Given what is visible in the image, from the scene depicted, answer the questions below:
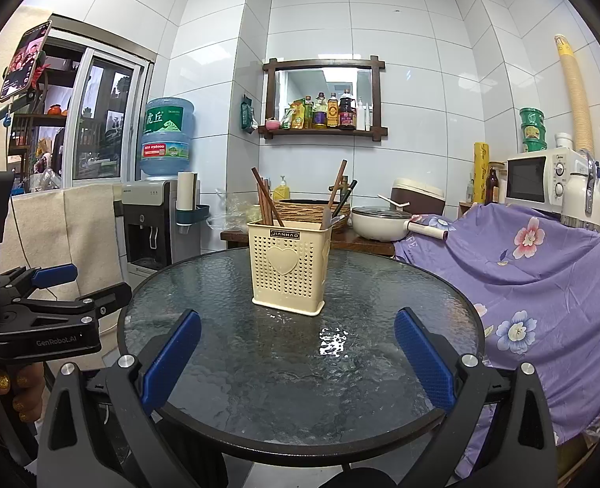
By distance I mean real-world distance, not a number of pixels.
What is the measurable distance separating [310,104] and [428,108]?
0.738 m

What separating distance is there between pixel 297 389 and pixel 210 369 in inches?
4.45

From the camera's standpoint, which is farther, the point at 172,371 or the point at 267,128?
the point at 267,128

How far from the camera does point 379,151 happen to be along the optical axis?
130.1 centimetres

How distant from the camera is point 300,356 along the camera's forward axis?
1.022 feet

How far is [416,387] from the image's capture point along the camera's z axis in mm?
238

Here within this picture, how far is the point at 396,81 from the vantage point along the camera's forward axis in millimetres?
1167

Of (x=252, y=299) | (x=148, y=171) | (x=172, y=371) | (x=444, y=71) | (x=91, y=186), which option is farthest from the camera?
(x=444, y=71)

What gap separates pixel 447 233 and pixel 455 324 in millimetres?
580

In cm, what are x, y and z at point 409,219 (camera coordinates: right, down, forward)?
(47.2, -10.6, 96.9)

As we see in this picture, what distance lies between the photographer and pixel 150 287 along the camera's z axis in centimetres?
47.8

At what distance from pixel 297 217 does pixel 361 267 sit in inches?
17.54

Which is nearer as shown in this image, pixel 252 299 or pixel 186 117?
pixel 252 299

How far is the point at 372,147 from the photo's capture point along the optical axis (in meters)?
1.306

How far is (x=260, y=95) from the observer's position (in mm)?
1342

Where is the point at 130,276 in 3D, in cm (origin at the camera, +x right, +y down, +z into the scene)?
(-88.8, 17.7, 103.7)

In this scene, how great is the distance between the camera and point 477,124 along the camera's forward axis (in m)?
1.096

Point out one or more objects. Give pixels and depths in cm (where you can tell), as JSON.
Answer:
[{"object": "cream perforated utensil holder", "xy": [289, 267], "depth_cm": 41.0}, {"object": "purple floral cloth", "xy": [532, 268]}, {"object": "round glass table", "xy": [226, 339]}, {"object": "water dispenser", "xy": [151, 225]}, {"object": "microwave", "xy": [540, 180]}, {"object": "white pot", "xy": [379, 223], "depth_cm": 96.0}]
